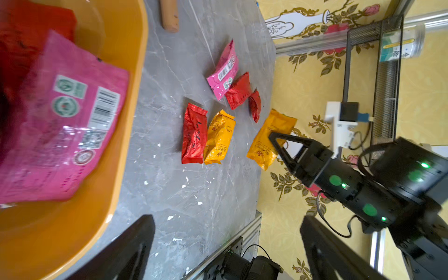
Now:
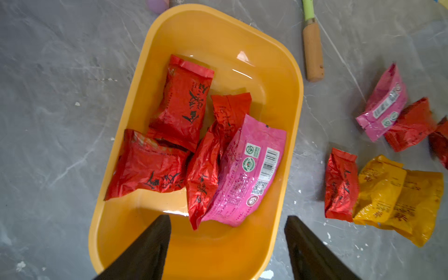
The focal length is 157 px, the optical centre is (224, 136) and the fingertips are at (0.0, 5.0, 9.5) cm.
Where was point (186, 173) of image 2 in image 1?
out of view
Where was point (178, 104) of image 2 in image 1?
out of view
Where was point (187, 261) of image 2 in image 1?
out of view
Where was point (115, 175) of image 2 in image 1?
out of view
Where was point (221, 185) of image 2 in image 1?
[13, 141]
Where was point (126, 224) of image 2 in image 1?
out of view
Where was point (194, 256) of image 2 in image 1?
out of view
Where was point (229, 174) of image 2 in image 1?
[28, 123]
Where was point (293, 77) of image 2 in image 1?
[136, 6]
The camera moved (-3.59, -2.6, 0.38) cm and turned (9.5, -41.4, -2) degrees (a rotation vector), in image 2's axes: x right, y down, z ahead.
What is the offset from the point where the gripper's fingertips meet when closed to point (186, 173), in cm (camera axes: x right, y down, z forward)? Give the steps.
In image 1: out of view, so can't triangulate
Depth ≈ 16.5 cm
Right of the camera ≈ -4.0 cm
Down from the camera ≈ 3.7 cm
Offset = (right, down, depth) − fingertips = (-4.0, 3.7, 16.5) − (0.0, 5.0, 9.5) = (-4.0, -1.3, 7.0) cm
Between the fingers? no
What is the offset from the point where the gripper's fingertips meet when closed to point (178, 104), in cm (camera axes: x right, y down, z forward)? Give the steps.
In image 1: out of view, so can't triangulate
Depth ≈ 16.5 cm
Right of the camera ≈ -4.9 cm
Down from the camera ≈ -3.1 cm
Offset = (right, down, depth) − fingertips = (-4.9, -3.1, 16.5) − (0.0, 5.0, 9.5) = (-4.9, -8.1, 7.0) cm
Between the fingers? no
